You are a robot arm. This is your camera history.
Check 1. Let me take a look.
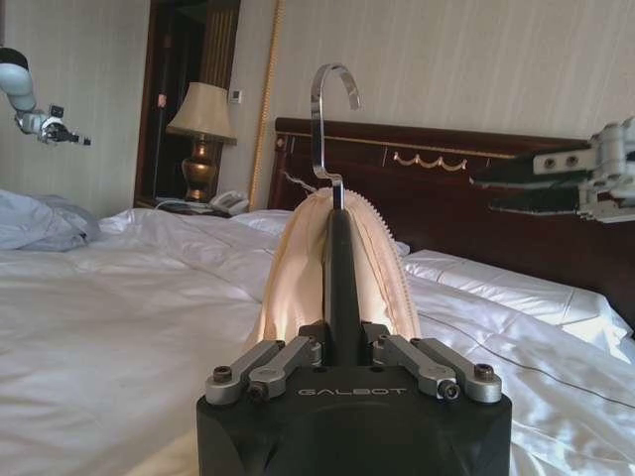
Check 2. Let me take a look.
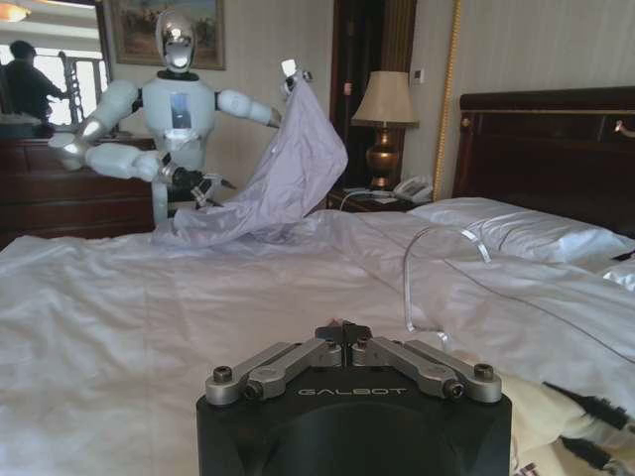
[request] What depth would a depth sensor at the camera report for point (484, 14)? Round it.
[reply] 7 feet
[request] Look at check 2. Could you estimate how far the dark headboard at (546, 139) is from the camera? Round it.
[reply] 6 feet
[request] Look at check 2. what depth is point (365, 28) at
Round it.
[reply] 11 feet
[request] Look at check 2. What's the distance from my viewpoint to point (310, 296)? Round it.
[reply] 3 feet
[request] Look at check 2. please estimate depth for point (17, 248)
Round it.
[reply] 4 feet
